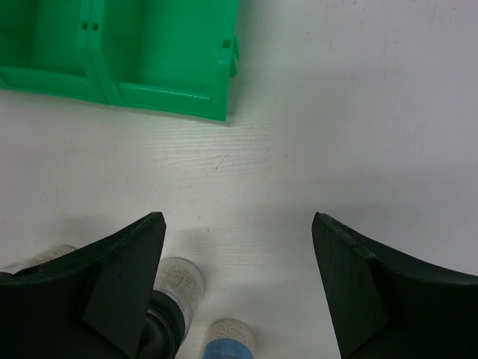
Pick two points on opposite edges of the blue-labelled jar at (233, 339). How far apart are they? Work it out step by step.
Actual size: about 5.1 cm
Opposite edges: (206, 339), (254, 339)
Size in pixels = 254 - 206 = 48 px
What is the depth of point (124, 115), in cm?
32.3
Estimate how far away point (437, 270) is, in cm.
7.6
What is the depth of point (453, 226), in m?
0.305
